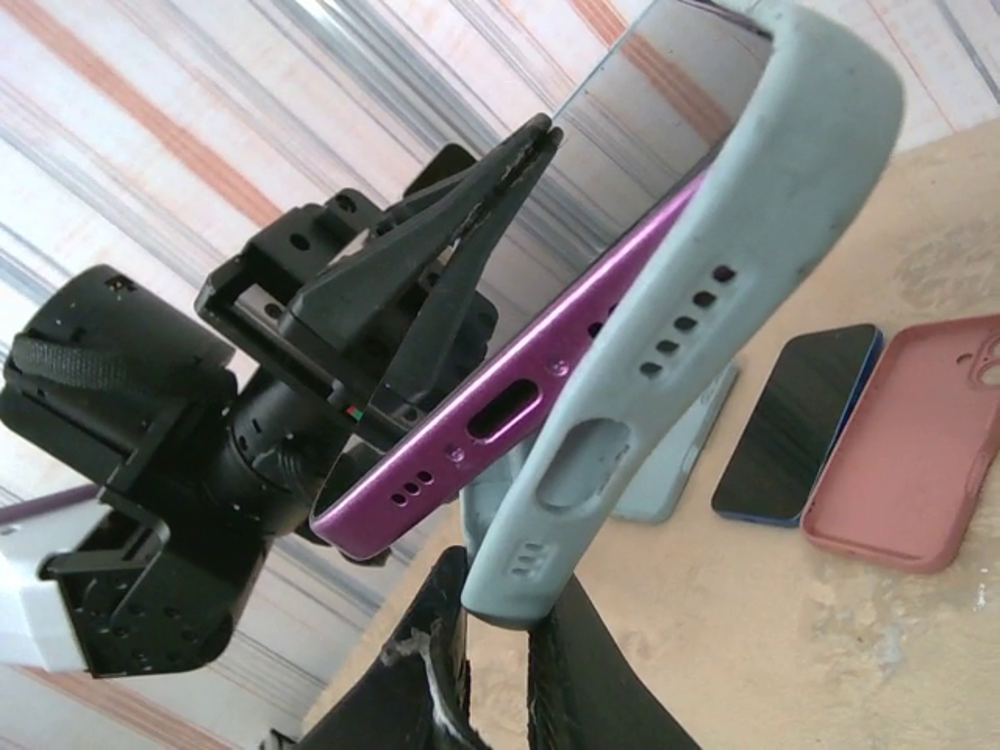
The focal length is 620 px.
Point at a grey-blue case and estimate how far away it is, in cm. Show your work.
Location: (688, 469)
Opposite edges: (636, 521), (736, 366)
Span in the image = sqrt((736 - 636)^2 + (521 - 366)^2) = 184 px
True span: about 14.4 cm
Distance from the camera = focal length * true span / span in the image = 620 * 14.4 / 184 = 48.5 cm
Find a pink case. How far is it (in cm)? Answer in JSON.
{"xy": [914, 438], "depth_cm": 32.1}
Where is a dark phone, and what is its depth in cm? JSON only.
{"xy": [797, 422], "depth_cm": 38.6}
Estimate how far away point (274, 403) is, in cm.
20.9
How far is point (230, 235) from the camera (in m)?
0.729
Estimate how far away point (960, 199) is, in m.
0.417
